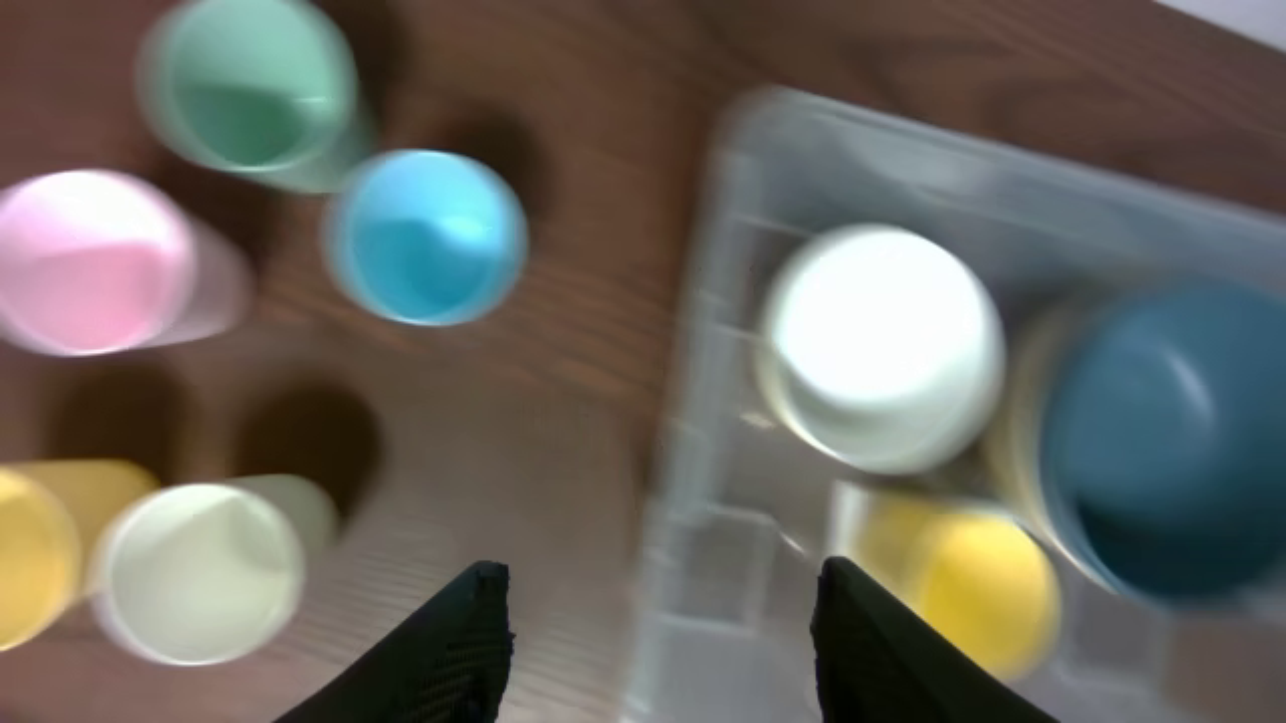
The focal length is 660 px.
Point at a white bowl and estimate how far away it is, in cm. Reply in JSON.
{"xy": [881, 344], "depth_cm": 37.2}
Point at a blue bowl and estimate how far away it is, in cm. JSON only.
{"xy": [1162, 428], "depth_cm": 39.1}
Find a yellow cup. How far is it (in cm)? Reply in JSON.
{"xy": [65, 499], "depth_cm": 27.4}
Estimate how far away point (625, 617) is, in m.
0.381
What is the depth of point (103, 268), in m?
0.314
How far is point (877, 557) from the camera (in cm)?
36.9
